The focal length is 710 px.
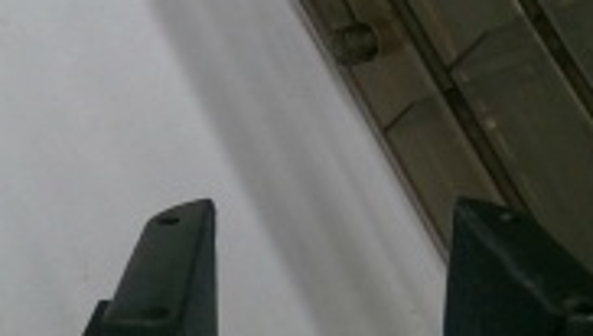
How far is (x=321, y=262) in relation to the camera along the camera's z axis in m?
0.19

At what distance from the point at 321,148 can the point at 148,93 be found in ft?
0.17

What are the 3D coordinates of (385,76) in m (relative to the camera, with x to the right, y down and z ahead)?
(0.025, -0.026, 0.204)

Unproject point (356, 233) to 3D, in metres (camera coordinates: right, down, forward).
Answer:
(0.017, 0.019, 0.202)

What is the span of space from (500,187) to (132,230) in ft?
0.31

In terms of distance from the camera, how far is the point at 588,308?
0.07 metres

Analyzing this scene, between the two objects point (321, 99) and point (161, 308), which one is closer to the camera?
point (161, 308)

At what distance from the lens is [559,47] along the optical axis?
0.16m

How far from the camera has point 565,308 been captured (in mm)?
72

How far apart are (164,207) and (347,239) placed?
0.05m

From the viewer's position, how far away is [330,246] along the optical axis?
0.20m

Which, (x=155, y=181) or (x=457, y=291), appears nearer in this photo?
(x=457, y=291)

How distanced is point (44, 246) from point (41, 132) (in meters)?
0.03

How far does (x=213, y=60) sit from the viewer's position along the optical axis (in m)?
0.21

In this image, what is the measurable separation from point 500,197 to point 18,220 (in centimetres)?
12.0

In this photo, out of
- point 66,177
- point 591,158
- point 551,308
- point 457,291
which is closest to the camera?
point 551,308

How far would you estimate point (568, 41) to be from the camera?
15.4 centimetres

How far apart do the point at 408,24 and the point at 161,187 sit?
0.08 meters

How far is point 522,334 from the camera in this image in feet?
0.25

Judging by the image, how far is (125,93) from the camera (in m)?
0.19

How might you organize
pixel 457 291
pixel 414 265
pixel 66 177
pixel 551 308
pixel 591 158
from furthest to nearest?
pixel 414 265, pixel 66 177, pixel 591 158, pixel 457 291, pixel 551 308

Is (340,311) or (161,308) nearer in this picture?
(161,308)

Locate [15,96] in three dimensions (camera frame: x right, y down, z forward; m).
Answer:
(-0.073, -0.018, 0.182)
